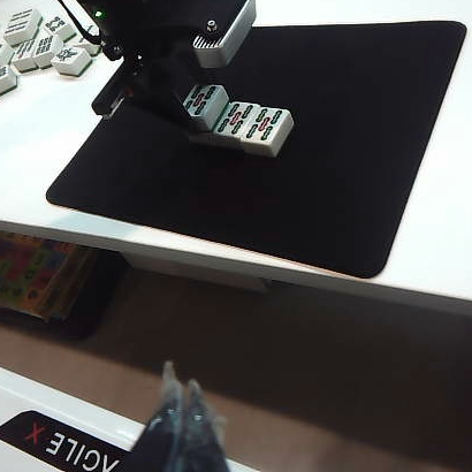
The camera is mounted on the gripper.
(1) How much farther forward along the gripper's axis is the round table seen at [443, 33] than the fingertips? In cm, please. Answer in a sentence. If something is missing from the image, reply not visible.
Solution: not visible
(2) Give the distance from the end effector fingertips to the tile seen at [204, 104]. In cm, please. Tell me briefly. If something is missing from the image, reply not visible.
Solution: Estimated at 41.0 centimetres.
